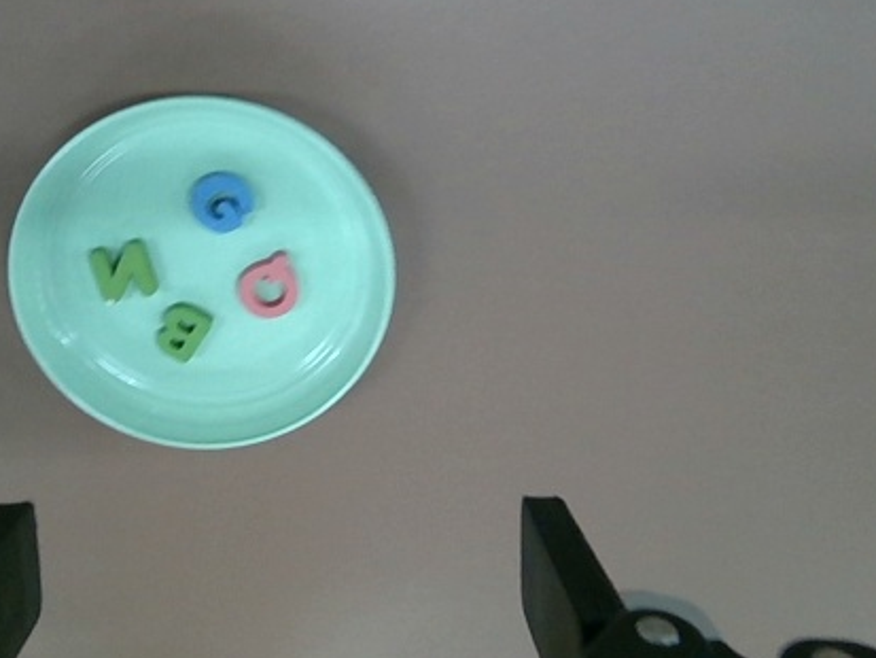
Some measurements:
side-to-side offset of the light green plate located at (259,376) from fingertips
(Unit: mm) -> 28 mm to the left.
How much more must the gripper move forward for its fingers to be level with the light green plate (mm)? -> 299 mm ahead.
